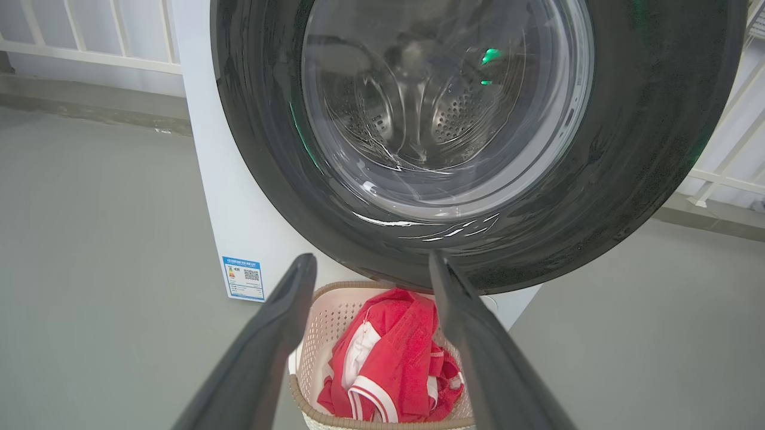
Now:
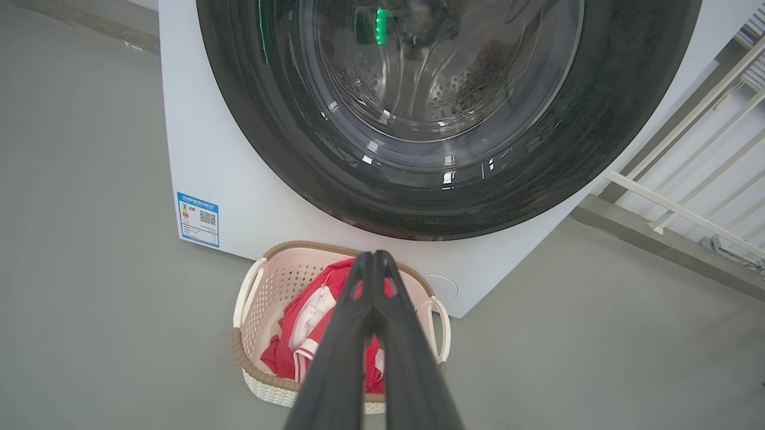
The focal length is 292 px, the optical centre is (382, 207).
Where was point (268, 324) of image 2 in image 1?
[319, 366]
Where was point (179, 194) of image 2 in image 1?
[224, 258]
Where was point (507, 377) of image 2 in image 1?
[567, 386]
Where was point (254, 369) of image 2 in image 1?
[315, 412]
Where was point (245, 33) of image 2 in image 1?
[260, 114]
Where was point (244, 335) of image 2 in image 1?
[300, 380]
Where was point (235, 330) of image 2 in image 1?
[291, 377]
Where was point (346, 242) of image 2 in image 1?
hidden
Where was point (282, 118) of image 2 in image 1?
[303, 177]
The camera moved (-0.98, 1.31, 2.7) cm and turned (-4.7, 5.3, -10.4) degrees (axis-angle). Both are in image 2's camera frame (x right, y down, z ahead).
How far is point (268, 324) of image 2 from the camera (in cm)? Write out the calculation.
In image 1: (319, 366)
Lens distortion: small
With the camera's turn undone = (319, 366) rotated by (4.7, -5.3, 10.4) degrees = (268, 324)
Disparity in x = 268 − 268 = 0 px, too small to triangulate
Depth ≈ 46.3 cm
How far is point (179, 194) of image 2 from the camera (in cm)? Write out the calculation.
In image 1: (224, 258)
Lens distortion: small
With the camera's turn undone = (224, 258) rotated by (4.7, -5.3, 10.4) degrees = (184, 203)
Disparity in y = 203 − 194 = 9 px, too small to triangulate
Depth ≈ 44.6 cm
